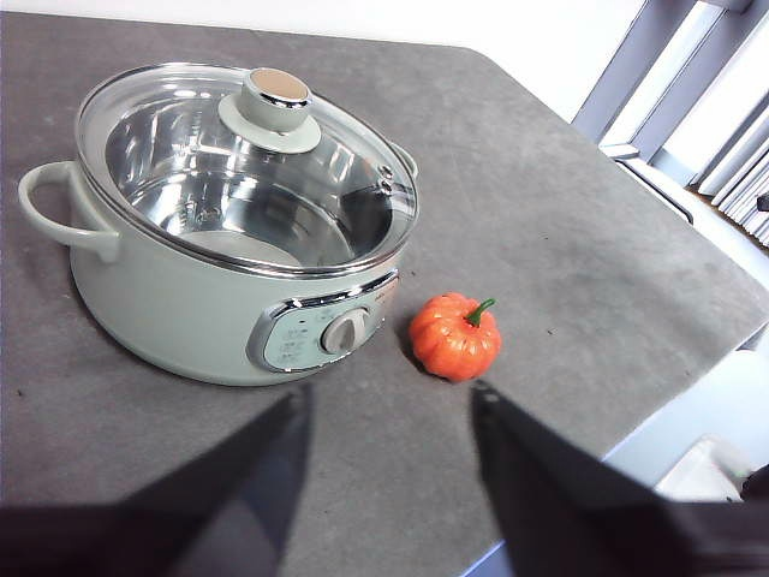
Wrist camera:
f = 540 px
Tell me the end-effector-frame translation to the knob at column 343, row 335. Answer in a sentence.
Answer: Using the gripper's own axes, the move from the fingertips to the knob at column 343, row 335 is 34mm left, 89mm down and 223mm forward.
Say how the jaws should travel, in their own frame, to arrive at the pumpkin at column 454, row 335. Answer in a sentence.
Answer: Move the gripper 53mm right, 131mm down and 312mm forward.
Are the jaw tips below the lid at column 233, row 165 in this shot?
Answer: Yes.
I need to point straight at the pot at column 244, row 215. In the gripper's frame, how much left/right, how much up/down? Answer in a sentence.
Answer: To center the pot at column 244, row 215 on the tool axis, the gripper moves 138mm left and 42mm down.
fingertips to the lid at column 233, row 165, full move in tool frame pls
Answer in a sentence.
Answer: Go 137mm left, 7mm up and 362mm forward.
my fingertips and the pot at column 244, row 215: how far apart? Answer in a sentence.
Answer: The fingertips are 412mm from the pot at column 244, row 215.
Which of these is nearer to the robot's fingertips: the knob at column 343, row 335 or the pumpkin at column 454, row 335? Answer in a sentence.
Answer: That's the knob.
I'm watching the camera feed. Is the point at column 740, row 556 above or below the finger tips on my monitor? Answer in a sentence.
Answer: In the picture, the point at column 740, row 556 is below the finger tips.
